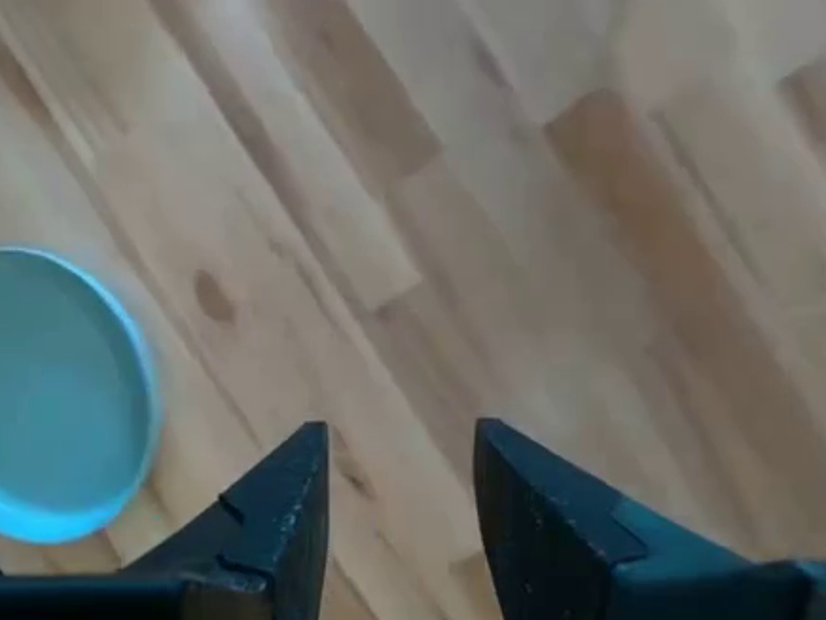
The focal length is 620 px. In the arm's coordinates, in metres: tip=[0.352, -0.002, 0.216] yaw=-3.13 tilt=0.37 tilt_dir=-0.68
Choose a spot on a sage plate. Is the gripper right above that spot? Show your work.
Sage plate: pixel (27, 395)
Spot straight below the gripper: (490, 324)
Offset right in the picture ≈ -0.294 m
Offset up in the picture ≈ -0.054 m
Picture right, in the arm's axes = (cos(yaw), sin(yaw)) = (cos(-3.13), sin(-3.13)) = (-1.000, -0.012)
Picture up, in the arm's axes = (-sin(yaw), cos(yaw)) = (0.012, -1.000)
Move = offset right × picture right + offset up × picture up = -0.294 × (-1.000, -0.012) + (-0.054) × (0.012, -1.000) = (0.293, 0.058) m
Target = tip + move = (0.352, -0.002) + (0.293, 0.058) = (0.645, 0.056) m
Distance to move = √(0.293² + 0.058²) = 0.299 m
Lined up (within 0.02 m)? 0.299 ≥ 0.02, so no
